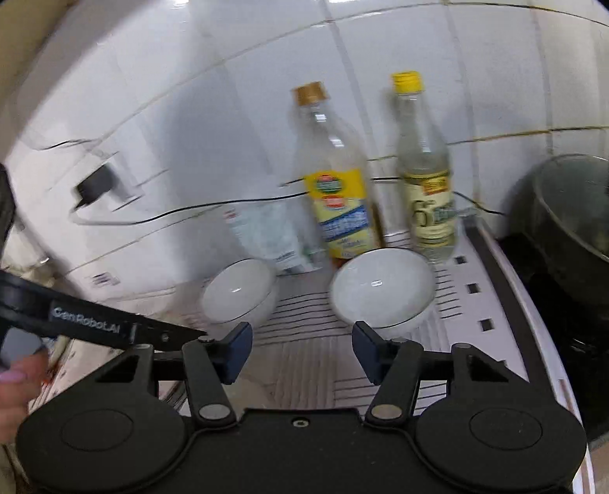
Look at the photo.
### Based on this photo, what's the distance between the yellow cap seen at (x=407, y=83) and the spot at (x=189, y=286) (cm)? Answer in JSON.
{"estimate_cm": 51.9}

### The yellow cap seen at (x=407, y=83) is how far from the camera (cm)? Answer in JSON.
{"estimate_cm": 26.3}

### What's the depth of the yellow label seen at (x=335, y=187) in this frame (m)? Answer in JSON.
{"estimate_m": 0.338}

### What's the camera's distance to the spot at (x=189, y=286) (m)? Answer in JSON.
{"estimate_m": 0.556}

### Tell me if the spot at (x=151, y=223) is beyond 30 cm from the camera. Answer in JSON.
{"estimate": true}

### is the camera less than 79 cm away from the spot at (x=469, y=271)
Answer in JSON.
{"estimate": true}

